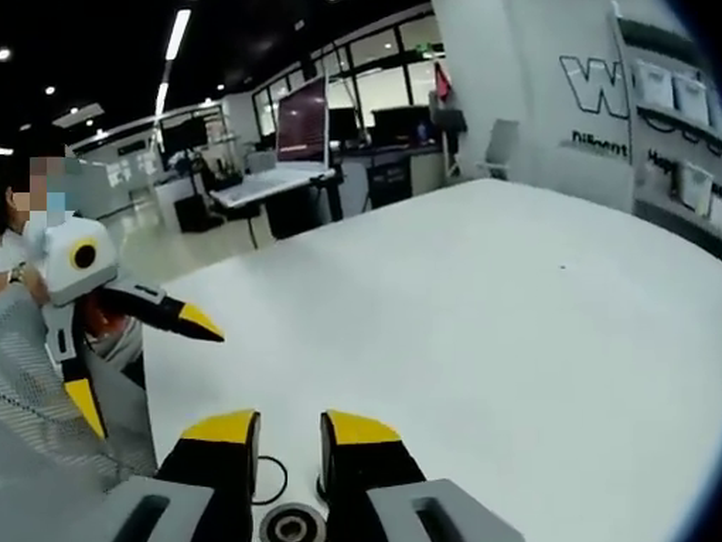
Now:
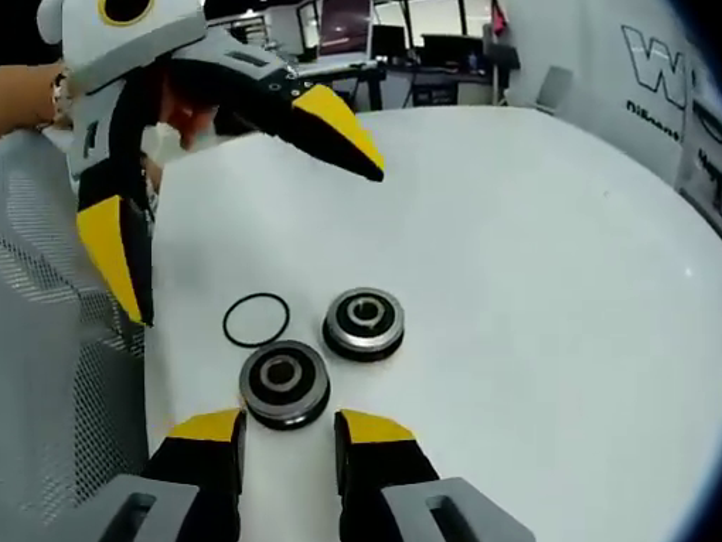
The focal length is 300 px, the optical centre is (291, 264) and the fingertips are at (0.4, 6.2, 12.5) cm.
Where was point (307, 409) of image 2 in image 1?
out of view
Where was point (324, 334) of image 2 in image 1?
[318, 486]
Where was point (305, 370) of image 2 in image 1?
[308, 525]
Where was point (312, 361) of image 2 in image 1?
[312, 517]
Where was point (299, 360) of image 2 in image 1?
[303, 518]
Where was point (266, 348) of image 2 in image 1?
[276, 509]
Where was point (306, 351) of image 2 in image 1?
[307, 510]
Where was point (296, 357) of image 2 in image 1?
[300, 516]
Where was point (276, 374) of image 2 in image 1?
[287, 530]
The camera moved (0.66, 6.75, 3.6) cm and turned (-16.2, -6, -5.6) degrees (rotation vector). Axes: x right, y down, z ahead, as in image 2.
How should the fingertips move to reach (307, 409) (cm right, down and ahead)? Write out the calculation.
Same point in image 1: out of view, so can't triangulate
Depth: about 12.1 cm
Right of the camera: about 0.7 cm
Down from the camera: about 6.3 cm
Offset = (right, down, depth) - fingertips = (0.7, 6.3, 12.1) - (0.4, 6.2, 12.5) = (0.3, 0.1, -0.4) cm
Between the fingers? yes
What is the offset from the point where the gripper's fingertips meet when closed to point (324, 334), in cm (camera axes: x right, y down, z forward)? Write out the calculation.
Same point in image 1: (318, 486)
Lens distortion: too large to triangulate
Depth: about 15.8 cm
Right of the camera = (x - centre x) * depth / focal length = (324 - 291) * 15.8 / 300 = 1.7 cm
Down from the camera = (y - centre y) * depth / focal length = (334 - 264) * 15.8 / 300 = 3.7 cm
Offset = (right, down, depth) - fingertips = (1.7, 3.7, 15.8) - (0.4, 6.2, 12.5) = (1.3, -2.5, 3.3) cm
Between the fingers? no
